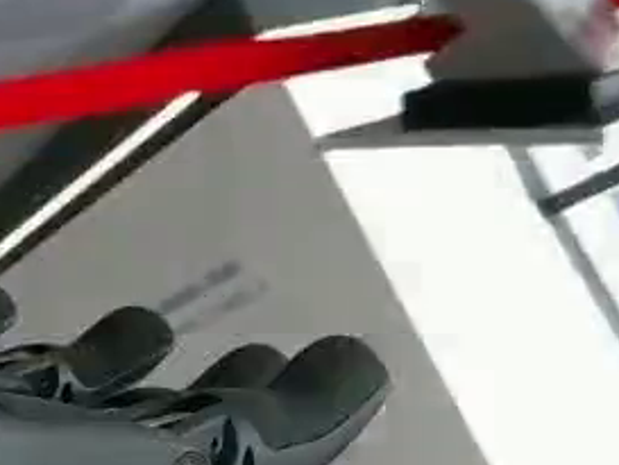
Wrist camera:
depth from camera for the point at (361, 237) 11.1 feet.
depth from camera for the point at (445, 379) 11.1 feet.
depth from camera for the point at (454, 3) 3.9 feet.
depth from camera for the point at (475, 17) 3.8 feet.
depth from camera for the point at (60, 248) 14.1 feet.
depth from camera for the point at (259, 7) 11.2 feet.
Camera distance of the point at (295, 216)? 11.6 feet.
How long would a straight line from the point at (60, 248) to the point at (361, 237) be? 5.1 feet.
